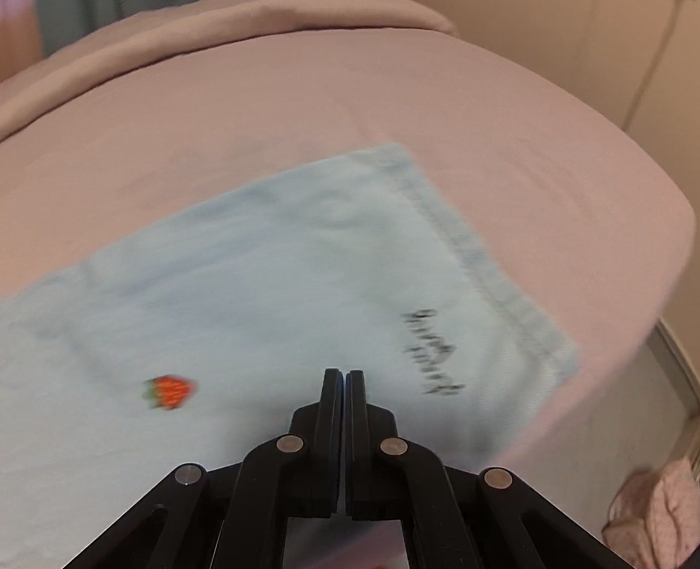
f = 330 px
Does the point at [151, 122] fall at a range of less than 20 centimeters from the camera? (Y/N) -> N.
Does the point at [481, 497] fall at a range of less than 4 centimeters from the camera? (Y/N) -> N.
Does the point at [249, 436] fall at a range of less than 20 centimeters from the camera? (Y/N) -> Y.
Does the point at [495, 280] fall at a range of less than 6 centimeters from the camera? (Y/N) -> N.
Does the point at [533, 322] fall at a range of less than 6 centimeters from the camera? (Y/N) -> N.
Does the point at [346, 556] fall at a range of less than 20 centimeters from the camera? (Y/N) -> Y.
